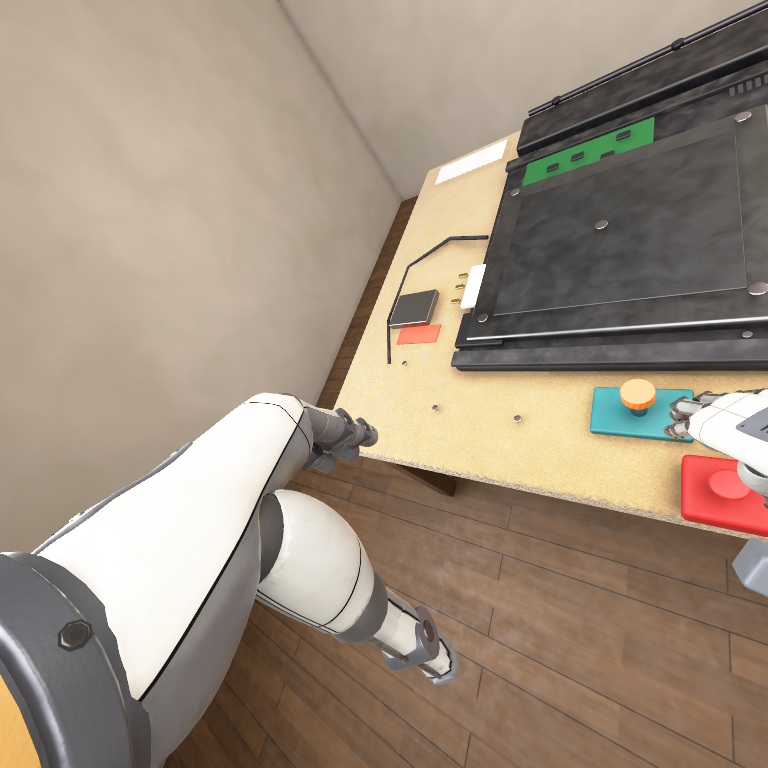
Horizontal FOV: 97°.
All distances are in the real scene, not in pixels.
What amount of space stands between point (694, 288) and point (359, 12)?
8.316 ft

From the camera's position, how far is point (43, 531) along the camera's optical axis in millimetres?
1322

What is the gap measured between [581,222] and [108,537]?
958 millimetres

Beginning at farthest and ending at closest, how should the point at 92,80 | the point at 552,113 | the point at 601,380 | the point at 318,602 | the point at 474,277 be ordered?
the point at 92,80, the point at 552,113, the point at 474,277, the point at 601,380, the point at 318,602

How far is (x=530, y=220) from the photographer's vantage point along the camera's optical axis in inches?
34.28

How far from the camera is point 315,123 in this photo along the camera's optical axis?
90.19 inches

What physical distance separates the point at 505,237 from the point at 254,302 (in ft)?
5.010

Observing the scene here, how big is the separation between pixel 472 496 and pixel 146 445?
59.06 inches

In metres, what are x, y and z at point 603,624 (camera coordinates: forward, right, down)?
(1.034, 0.668, 0.732)

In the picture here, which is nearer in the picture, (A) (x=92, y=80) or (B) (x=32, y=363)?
(B) (x=32, y=363)

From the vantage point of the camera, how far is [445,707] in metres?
1.154

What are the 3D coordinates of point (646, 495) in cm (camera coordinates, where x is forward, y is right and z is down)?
(53.5, 41.3, 17.6)

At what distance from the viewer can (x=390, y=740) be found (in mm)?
1197

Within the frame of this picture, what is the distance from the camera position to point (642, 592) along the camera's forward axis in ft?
3.343

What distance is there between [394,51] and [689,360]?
8.425 ft

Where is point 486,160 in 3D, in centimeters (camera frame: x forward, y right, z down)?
(122.6, 37.0, -80.7)

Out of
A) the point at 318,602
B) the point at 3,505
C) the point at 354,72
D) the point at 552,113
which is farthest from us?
the point at 354,72

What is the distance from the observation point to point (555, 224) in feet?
2.680

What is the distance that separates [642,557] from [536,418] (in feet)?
2.537

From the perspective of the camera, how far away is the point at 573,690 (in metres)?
1.003

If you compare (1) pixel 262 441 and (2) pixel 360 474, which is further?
(2) pixel 360 474

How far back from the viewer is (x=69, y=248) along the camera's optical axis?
1.362m

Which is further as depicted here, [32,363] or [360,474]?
[360,474]
